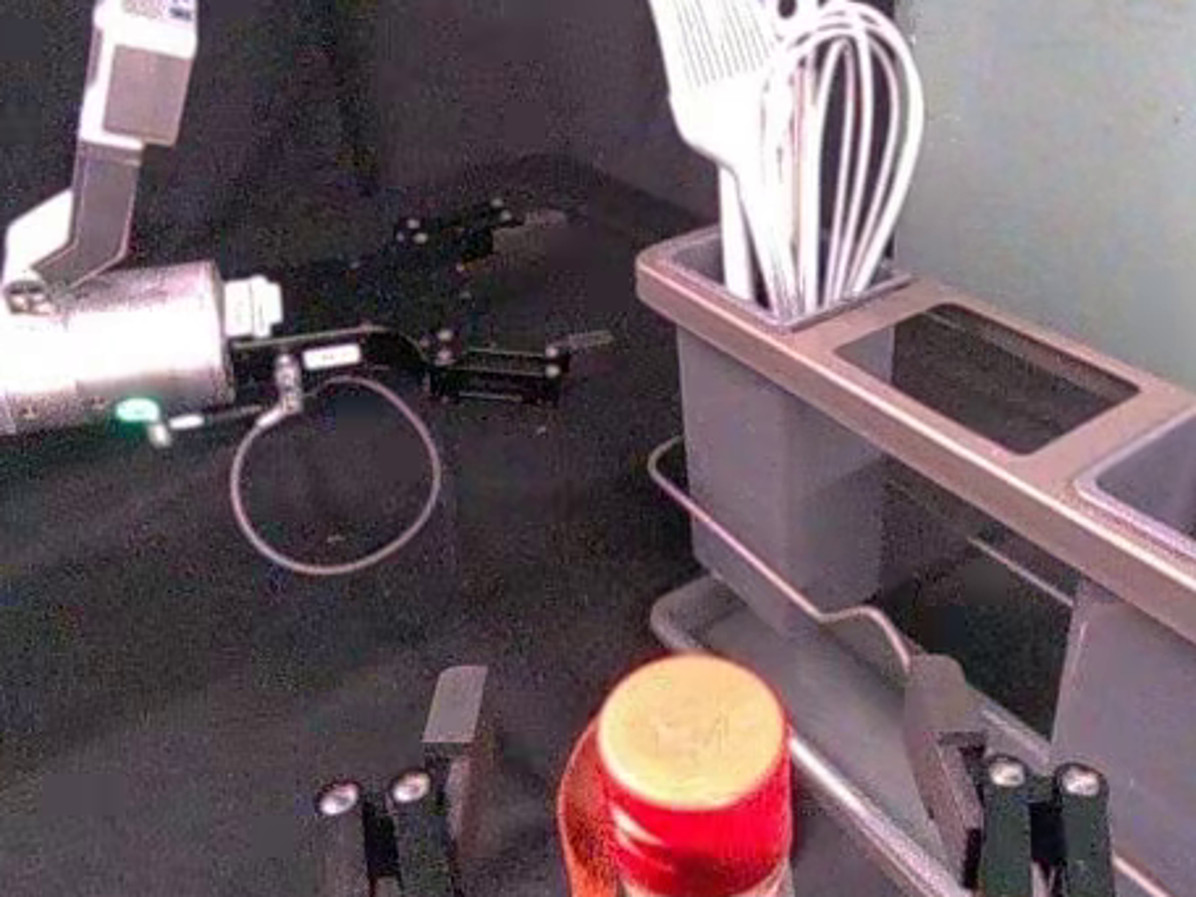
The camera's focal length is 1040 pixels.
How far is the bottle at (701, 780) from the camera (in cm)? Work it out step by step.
Physical size ≈ 2.8 cm
Edges: (600, 786), (789, 776)
Size in pixels = √((789 - 600)² + (786 - 776)²) = 189 px
Distance = focal length × physical size / size in pixels = 1040 × 2.8 / 189 = 15.4 cm
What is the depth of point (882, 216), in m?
0.300
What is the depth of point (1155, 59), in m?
0.775
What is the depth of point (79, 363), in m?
0.373
